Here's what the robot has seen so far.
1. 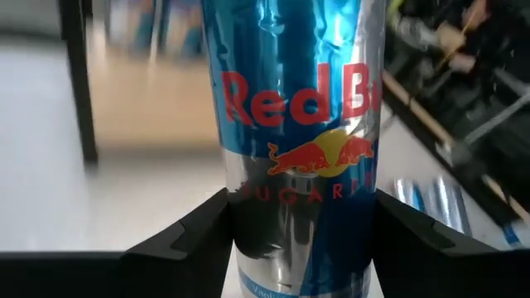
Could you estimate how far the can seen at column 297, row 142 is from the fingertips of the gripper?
0.048 m.

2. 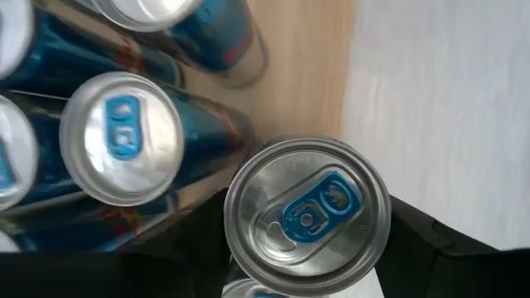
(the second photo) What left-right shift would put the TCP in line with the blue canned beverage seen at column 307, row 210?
Right by 0.003 m.

